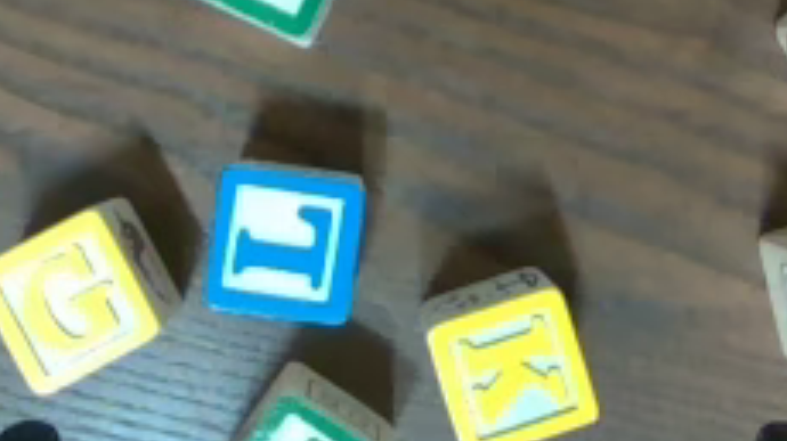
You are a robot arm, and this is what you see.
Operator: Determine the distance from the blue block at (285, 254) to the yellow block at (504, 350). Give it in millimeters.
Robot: My estimate is 50 mm.
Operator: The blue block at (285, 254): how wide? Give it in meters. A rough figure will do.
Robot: Close to 0.03 m.
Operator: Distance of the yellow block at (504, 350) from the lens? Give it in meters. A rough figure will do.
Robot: That's 0.23 m.
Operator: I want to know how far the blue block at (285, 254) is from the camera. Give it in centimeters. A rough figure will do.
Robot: That's 23 cm.
